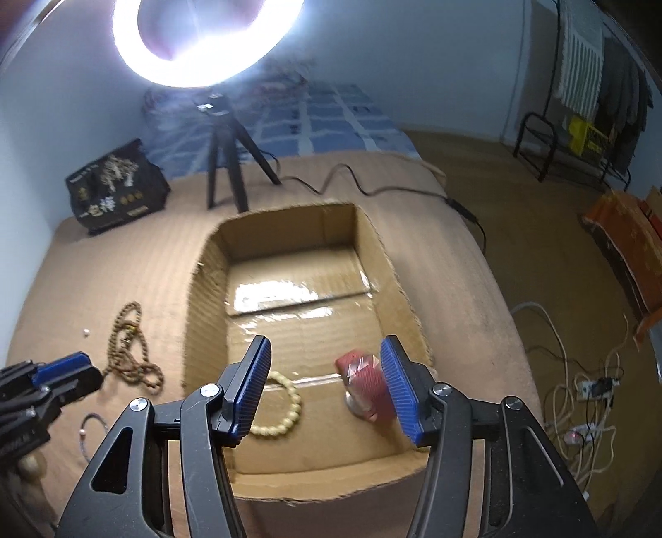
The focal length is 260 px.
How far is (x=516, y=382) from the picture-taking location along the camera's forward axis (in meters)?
0.196

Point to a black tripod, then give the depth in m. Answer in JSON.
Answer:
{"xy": [234, 176], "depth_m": 0.308}

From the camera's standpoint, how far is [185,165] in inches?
21.55

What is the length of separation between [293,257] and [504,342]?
26.7 centimetres

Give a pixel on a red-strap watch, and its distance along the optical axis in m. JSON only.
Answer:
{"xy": [366, 385], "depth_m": 0.146}

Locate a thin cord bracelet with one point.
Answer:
[83, 431]

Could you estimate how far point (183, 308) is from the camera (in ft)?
0.891

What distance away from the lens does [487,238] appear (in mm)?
786

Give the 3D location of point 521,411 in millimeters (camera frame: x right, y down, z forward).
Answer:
(63, 44, 55)

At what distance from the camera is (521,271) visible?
68.5 cm

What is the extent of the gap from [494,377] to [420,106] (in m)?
1.663

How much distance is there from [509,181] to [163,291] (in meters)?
1.508

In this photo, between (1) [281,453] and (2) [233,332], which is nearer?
(1) [281,453]

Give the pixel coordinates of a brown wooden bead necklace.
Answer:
(128,347)

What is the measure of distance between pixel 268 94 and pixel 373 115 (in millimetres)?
458

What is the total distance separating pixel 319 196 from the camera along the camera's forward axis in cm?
38.9

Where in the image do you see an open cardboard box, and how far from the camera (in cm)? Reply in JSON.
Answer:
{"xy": [206, 289], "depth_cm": 23.3}

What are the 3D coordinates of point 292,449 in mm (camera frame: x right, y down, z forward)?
(-28, 143, 173)

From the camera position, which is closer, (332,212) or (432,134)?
(332,212)

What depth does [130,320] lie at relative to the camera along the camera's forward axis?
253mm

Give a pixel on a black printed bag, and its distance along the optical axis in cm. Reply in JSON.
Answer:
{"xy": [116, 190], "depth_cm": 34.9}

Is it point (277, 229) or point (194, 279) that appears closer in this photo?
point (194, 279)

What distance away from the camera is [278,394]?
0.204m
